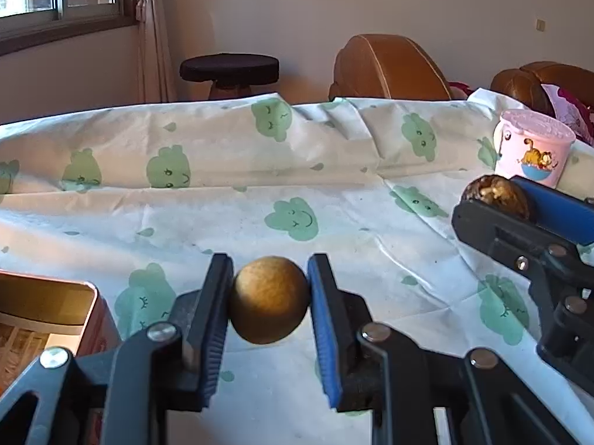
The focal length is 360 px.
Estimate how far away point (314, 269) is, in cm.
11.0
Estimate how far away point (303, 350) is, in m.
0.18
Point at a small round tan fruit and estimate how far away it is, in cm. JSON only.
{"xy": [268, 305], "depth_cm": 9.8}
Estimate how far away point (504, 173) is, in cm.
35.8
